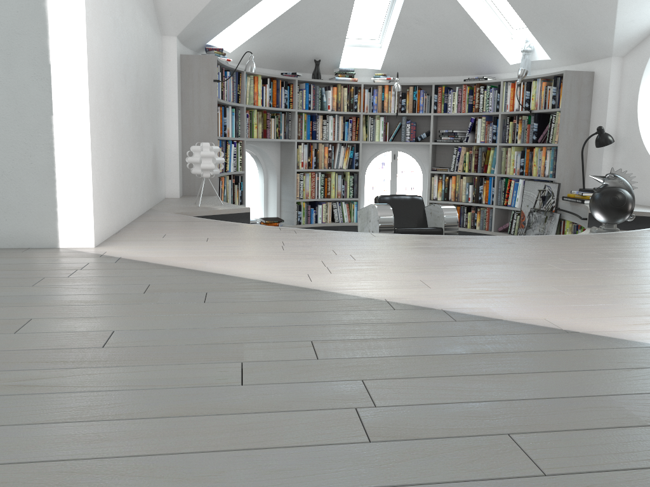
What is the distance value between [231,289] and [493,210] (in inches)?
222

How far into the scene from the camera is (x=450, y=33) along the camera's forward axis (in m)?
6.87

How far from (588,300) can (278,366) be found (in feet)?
3.97

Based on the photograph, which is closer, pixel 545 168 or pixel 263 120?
pixel 545 168

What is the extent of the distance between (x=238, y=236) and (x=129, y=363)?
1.86m

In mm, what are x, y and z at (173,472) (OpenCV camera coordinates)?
(-239, 388, 888)

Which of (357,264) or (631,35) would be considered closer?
(357,264)

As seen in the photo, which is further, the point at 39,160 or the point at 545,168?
the point at 545,168

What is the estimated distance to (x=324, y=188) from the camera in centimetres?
757

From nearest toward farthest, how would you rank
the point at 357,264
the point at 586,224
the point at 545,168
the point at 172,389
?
1. the point at 172,389
2. the point at 357,264
3. the point at 586,224
4. the point at 545,168

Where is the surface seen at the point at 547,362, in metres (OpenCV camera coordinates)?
(0.54, 0.33, 1.38)

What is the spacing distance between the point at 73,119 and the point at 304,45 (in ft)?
15.7

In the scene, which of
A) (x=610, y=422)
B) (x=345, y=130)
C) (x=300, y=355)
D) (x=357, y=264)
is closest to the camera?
(x=610, y=422)

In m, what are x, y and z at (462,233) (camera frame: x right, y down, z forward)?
(1.80, 0.08, 7.39)

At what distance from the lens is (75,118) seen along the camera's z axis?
105 inches

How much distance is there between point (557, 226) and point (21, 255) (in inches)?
204

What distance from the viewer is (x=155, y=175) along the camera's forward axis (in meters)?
4.68

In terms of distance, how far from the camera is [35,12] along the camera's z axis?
257 cm

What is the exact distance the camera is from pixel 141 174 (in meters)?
4.03

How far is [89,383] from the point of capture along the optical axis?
47.4 inches

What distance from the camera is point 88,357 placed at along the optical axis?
135 cm

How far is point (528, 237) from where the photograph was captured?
10.9 ft

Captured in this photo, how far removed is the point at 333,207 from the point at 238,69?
7.53 feet
